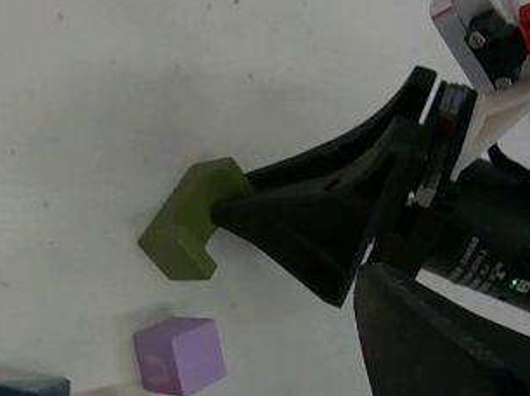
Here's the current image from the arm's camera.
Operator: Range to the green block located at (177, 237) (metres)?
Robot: 0.326
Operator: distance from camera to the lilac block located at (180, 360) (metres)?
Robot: 0.315
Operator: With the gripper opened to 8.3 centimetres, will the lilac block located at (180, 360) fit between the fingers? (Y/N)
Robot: Y
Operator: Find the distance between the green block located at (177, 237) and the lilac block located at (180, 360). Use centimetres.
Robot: 5.8
